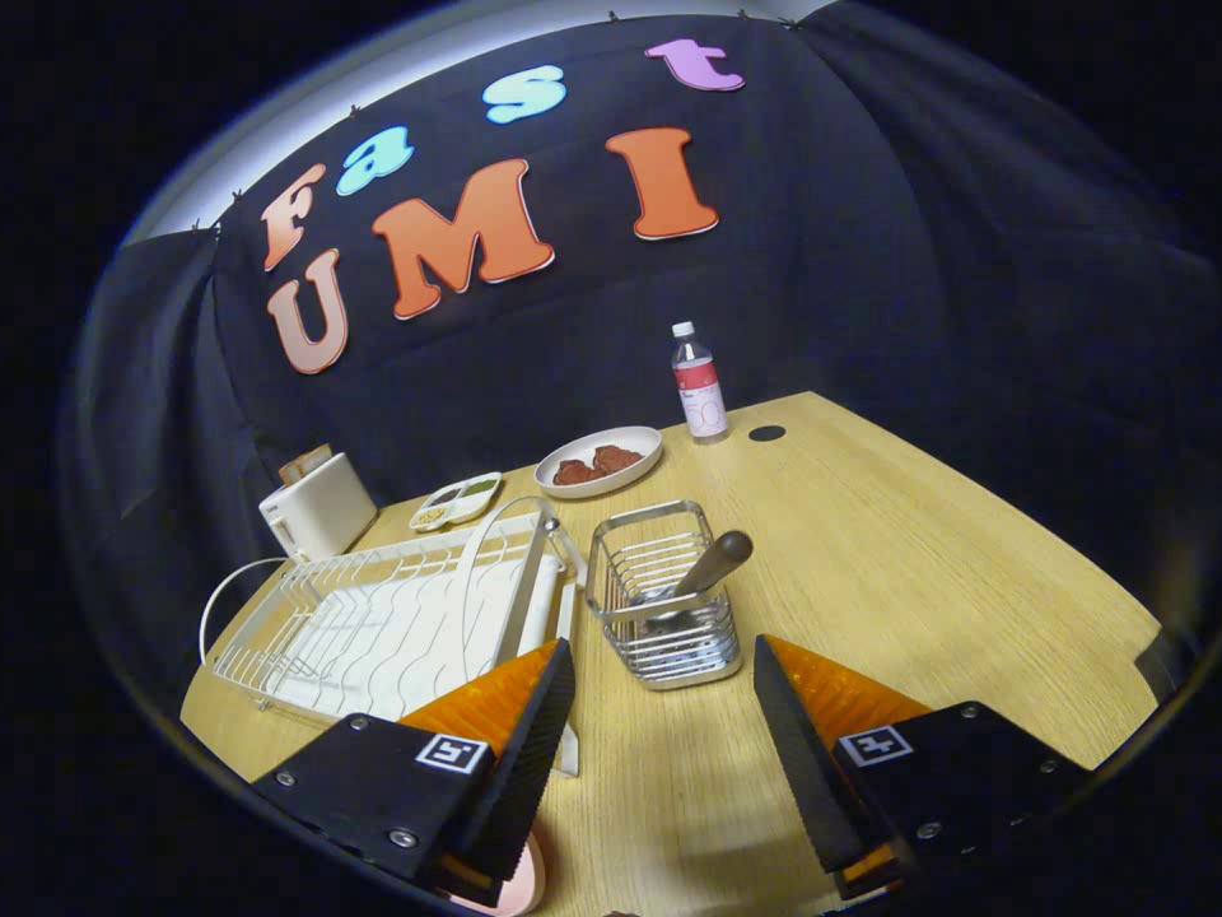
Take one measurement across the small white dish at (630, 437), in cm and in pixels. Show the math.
Actual size: about 20.7 cm
Edges: (534, 479), (660, 448)
Apparent size = sqrt((660 - 534)^2 + (479 - 448)^2) = 130 px
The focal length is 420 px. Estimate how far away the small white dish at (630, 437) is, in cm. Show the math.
Depth = focal length * actual size / apparent size = 420 * 20.7 / 130 = 66.9 cm
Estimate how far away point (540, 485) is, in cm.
58.4
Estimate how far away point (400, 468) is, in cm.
85.6
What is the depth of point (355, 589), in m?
0.433
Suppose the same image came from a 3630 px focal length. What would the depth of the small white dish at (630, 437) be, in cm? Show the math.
Depth = focal length * actual size / apparent size = 3630 * 20.7 / 130 = 578.0 cm
